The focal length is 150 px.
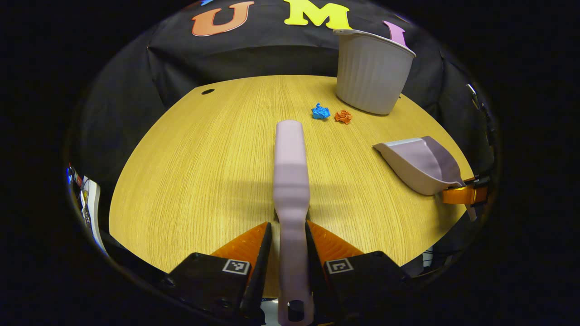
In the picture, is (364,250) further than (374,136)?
No

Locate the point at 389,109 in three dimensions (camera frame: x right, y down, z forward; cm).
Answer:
(26.8, -16.5, 28.6)

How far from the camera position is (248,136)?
0.756ft

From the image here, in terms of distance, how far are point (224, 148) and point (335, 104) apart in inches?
11.20

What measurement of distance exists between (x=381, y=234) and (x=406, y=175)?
10.9cm

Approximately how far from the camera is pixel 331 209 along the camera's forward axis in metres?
0.153

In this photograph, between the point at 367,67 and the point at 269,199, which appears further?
the point at 367,67

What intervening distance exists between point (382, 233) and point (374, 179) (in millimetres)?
87

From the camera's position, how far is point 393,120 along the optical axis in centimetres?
29.5

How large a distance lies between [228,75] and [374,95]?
643 millimetres

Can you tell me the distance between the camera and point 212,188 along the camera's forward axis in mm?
165

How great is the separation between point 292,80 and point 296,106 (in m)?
0.266

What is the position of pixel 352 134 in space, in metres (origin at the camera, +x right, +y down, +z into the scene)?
(0.116, -0.062, 0.240)

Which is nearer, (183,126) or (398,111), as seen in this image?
(183,126)

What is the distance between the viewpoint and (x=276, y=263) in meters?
0.113

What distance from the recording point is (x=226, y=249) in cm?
8.1

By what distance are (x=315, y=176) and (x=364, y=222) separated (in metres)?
0.092

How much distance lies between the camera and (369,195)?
0.162 m

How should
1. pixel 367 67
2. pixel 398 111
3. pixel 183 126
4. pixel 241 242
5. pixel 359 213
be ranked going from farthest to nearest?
pixel 398 111, pixel 183 126, pixel 367 67, pixel 359 213, pixel 241 242

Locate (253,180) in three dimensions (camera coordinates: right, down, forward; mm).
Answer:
(-45, 23, 176)

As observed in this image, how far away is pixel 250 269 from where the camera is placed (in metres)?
0.059

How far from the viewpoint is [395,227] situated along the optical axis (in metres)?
0.129

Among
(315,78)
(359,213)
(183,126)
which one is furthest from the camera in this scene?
(315,78)
